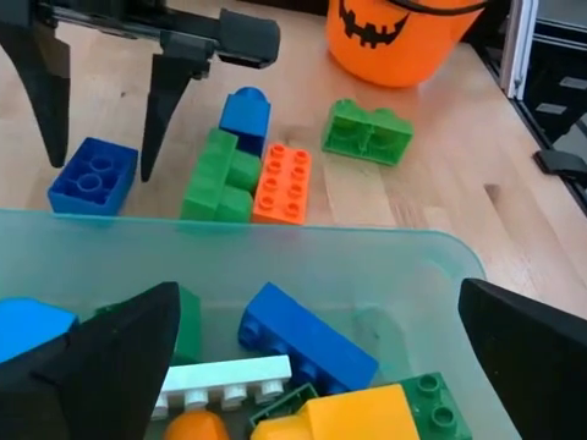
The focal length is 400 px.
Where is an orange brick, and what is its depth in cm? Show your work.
Pixel: (283, 183)
Edges: (258, 181), (308, 185)
Apparent size = sqrt((308 - 258)**2 + (185 - 181)**2) = 50 px
Real size ~ 3.2 cm
Distance from the camera = focal length * real size / apparent size = 400 * 3.2 / 50 = 25.6 cm
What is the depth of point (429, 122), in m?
0.367
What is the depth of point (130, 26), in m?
0.208
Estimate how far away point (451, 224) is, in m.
0.293
